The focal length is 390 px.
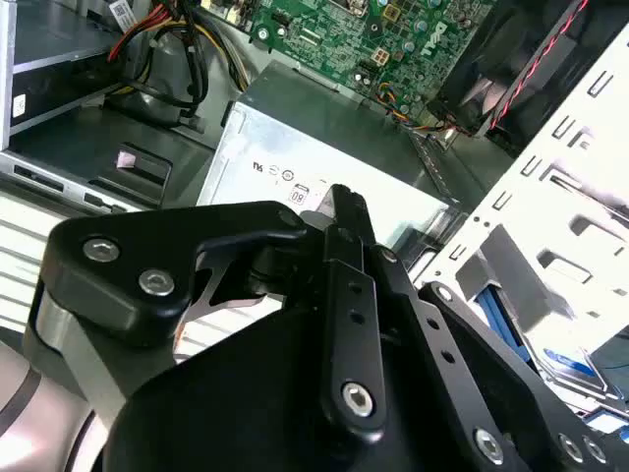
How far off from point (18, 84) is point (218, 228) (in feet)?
0.628

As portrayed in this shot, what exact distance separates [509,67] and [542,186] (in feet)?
0.708

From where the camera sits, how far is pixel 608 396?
1.085 ft

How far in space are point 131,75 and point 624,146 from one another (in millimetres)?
443

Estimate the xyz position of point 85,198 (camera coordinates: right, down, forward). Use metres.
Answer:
(-0.129, -0.020, 0.219)

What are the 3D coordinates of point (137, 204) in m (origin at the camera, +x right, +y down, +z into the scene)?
(-0.103, -0.017, 0.225)

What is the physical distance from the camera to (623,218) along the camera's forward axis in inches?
14.88

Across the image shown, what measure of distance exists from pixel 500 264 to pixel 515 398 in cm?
30.4

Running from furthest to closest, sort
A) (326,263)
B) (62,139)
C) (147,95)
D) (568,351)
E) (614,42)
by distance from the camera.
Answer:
(568,351)
(147,95)
(62,139)
(614,42)
(326,263)

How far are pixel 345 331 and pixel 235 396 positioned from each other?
24 millimetres

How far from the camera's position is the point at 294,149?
20.9 centimetres

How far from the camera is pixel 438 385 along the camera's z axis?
72mm

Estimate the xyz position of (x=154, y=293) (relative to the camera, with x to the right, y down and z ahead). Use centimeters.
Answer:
(-2.9, 1.1, 7.1)

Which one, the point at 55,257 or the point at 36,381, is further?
the point at 36,381

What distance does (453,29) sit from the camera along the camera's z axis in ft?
0.975

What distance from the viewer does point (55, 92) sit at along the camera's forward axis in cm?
24.3

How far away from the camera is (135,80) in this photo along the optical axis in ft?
1.064

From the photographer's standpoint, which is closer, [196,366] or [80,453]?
[196,366]

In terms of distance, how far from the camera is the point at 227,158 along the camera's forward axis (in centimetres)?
21.3

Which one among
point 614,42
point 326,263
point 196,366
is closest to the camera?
point 196,366

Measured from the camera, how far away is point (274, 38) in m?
0.307

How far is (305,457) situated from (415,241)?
0.602 feet

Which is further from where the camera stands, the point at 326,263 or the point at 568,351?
the point at 568,351
